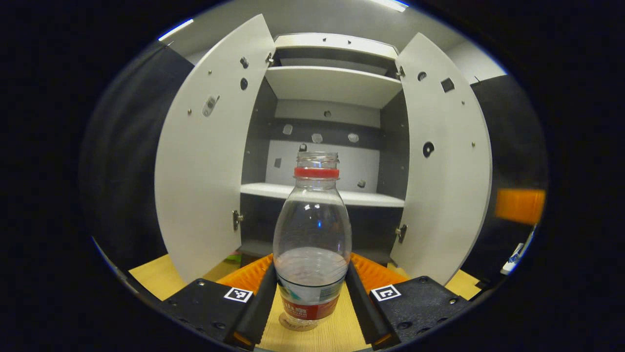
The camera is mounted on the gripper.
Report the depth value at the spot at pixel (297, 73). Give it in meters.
0.409 m.
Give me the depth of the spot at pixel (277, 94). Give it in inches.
22.3 in.
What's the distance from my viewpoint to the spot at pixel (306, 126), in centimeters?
61.7 cm.
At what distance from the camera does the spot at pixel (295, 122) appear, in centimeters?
61.6 cm.
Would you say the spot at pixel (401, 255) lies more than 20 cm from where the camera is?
Yep.
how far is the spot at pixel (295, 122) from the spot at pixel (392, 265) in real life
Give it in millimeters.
679 mm.
